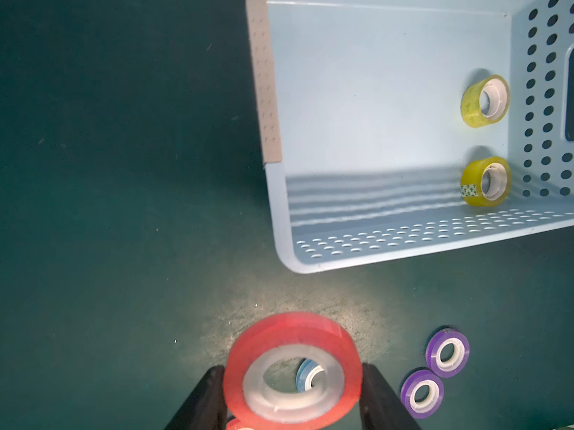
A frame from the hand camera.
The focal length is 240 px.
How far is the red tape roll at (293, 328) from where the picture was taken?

8.3 centimeters.

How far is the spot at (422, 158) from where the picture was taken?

24.6 centimeters.

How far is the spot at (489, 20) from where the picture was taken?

24.5 centimeters.

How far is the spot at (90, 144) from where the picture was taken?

20.0 centimeters.

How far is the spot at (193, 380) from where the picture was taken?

22.7 centimeters.

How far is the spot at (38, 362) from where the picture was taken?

20.5 centimeters.

